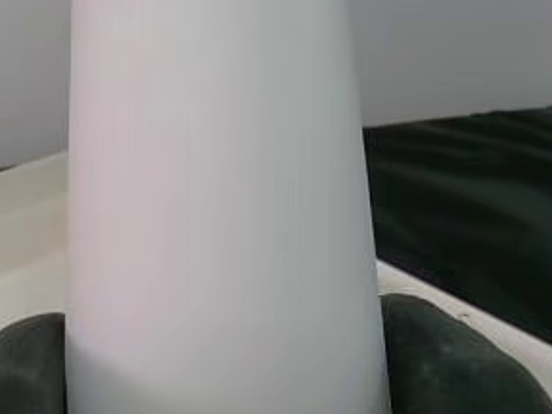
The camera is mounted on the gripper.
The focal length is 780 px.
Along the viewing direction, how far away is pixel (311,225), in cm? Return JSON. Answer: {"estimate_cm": 8.0}
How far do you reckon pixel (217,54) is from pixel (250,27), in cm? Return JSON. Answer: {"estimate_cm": 0.5}
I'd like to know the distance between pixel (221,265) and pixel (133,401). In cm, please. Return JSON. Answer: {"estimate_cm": 1.6}
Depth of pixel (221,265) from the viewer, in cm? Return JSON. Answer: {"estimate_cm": 7.5}
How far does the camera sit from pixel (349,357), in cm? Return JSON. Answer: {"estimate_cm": 7.7}
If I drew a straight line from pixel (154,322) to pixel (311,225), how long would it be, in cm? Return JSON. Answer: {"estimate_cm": 1.9}
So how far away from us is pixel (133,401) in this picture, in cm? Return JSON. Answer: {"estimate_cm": 7.2}
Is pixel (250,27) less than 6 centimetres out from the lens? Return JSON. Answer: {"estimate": false}
